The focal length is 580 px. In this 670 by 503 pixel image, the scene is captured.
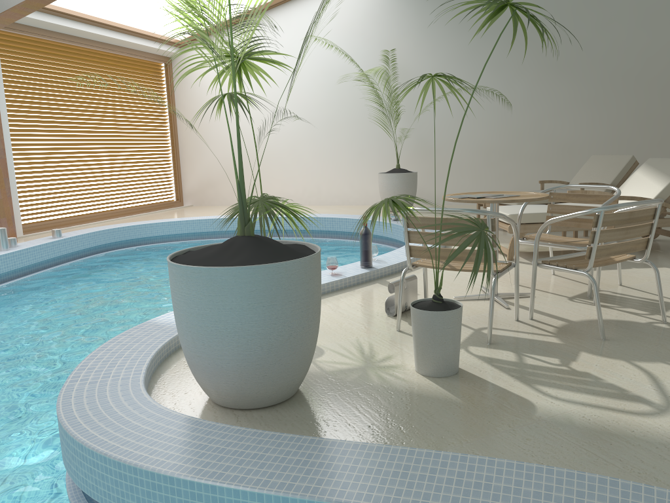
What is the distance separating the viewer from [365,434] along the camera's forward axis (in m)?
2.20

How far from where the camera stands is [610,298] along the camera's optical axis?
13.0 ft

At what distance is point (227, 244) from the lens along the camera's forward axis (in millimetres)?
2474

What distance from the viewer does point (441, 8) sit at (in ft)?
32.5

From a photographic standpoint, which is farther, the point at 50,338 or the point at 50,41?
the point at 50,41

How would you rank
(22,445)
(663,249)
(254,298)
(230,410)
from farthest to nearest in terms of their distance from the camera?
(663,249)
(22,445)
(230,410)
(254,298)

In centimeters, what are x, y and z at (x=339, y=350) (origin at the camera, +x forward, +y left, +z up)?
(313, -3, -53)

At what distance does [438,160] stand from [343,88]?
2208 mm

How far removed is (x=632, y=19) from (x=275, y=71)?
612 centimetres

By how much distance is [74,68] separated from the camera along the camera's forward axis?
969cm

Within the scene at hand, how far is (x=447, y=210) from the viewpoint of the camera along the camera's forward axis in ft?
10.3

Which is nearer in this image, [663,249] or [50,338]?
[50,338]

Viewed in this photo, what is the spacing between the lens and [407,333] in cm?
337

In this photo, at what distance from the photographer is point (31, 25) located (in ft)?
27.9

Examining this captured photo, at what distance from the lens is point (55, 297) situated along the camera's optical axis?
570 cm

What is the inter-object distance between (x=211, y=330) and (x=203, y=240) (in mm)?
6977

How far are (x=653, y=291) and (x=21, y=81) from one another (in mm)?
8742

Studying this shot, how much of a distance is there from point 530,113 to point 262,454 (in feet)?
29.7

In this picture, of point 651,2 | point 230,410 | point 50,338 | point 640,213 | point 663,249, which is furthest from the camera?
point 651,2

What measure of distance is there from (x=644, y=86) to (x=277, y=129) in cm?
636

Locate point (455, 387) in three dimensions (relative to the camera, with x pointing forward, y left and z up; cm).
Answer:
(260, -54, -61)

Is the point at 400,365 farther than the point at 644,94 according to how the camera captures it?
No

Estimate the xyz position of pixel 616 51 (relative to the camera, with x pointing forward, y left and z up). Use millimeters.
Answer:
(9153, -4433, 3153)
